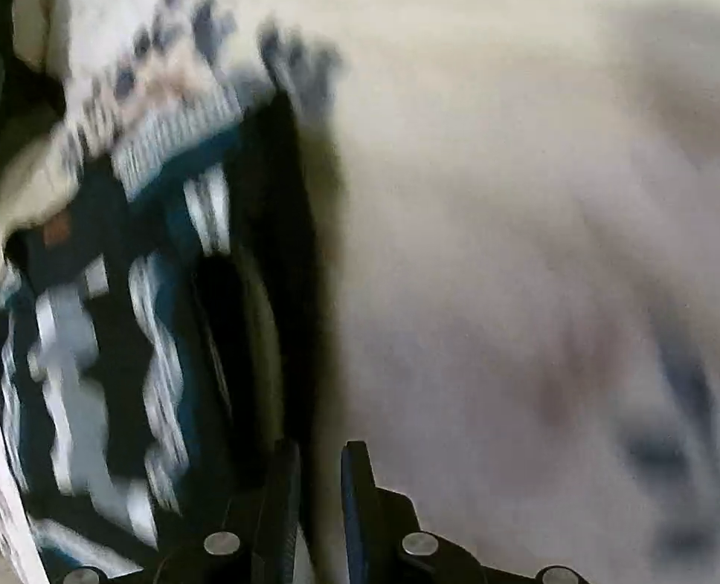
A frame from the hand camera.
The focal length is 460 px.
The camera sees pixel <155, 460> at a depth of 0.195 m.
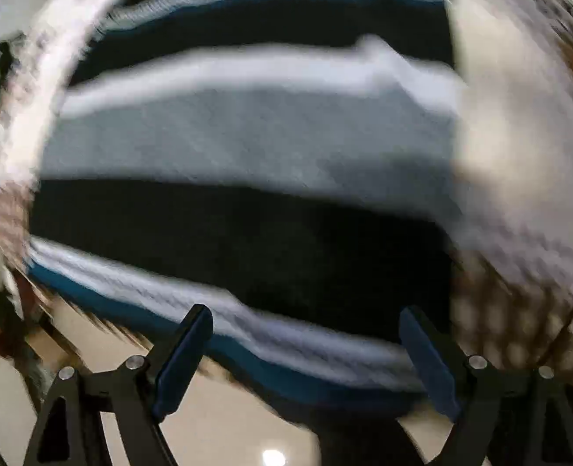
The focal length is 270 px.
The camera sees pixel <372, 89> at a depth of 0.141 m.
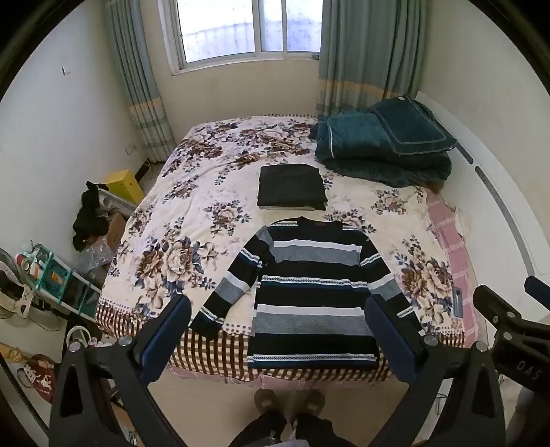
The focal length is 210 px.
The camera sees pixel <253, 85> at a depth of 1.406 m.
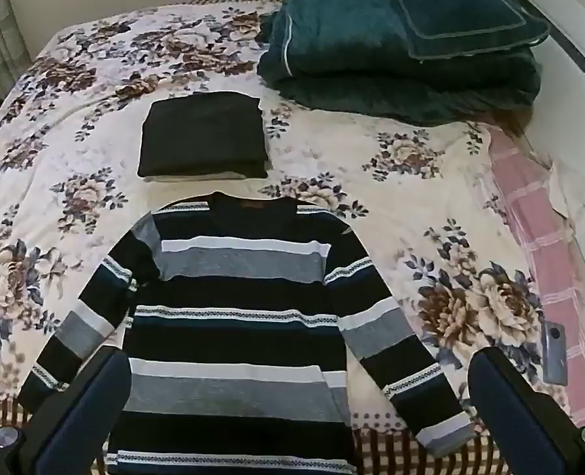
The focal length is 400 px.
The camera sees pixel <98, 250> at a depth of 0.829 m.
